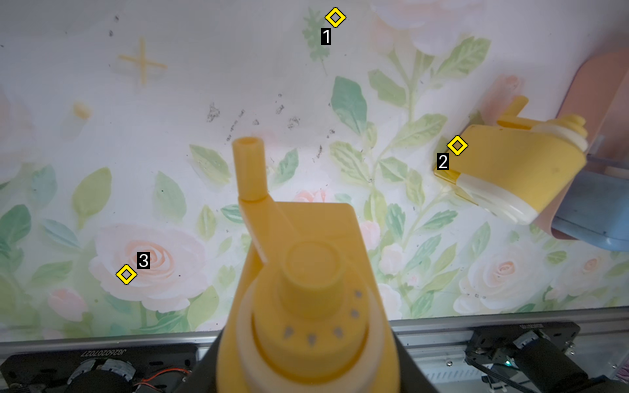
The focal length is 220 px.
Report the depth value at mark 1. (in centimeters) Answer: 18.4
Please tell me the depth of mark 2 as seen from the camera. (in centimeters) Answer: 22.8
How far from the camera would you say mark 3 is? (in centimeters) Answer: 23.4
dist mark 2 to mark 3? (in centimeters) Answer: 37.1
